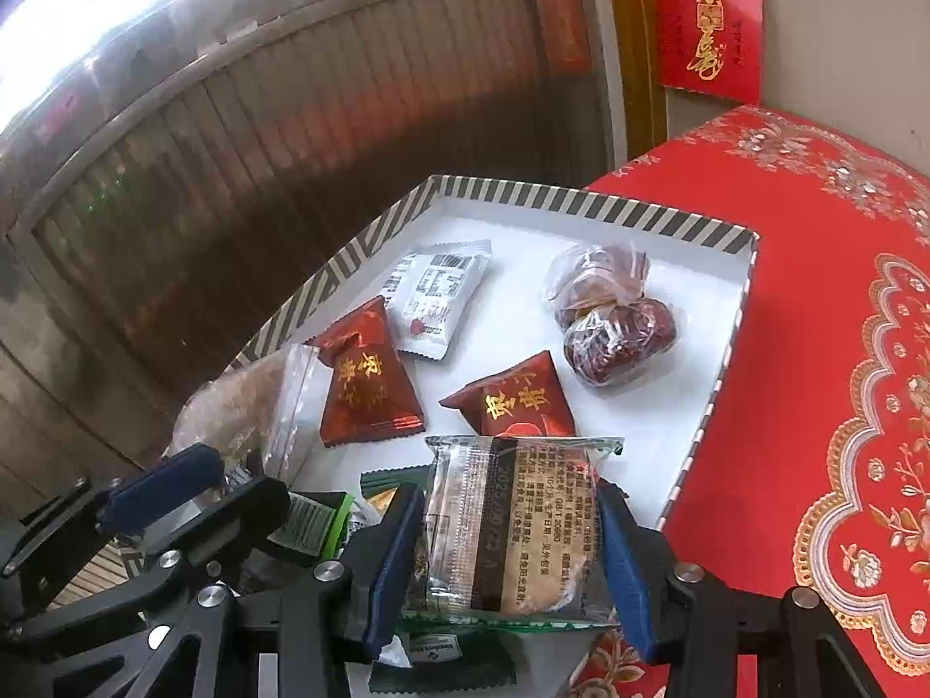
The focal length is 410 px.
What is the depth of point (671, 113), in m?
0.537
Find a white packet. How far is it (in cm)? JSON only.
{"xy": [427, 289], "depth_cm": 21.7}
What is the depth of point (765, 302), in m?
0.193
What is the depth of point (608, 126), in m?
0.551
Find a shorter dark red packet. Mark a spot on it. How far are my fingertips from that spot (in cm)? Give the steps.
Where the fingertips would meet: pixel (509, 509), depth ≈ 12.9 cm
Shorter dark red packet: pixel (520, 401), depth ≈ 15.3 cm
Forward = object depth - fingertip depth = 15.3 - 12.9 = 2.4 cm
Right of the fingertips ≈ 0.4 cm
Down from the fingertips ≈ -3.5 cm
Straight-line distance = √(forward² + right² + down²) = √(2.4² + 0.4² + (-3.5)²) = 4.3 cm
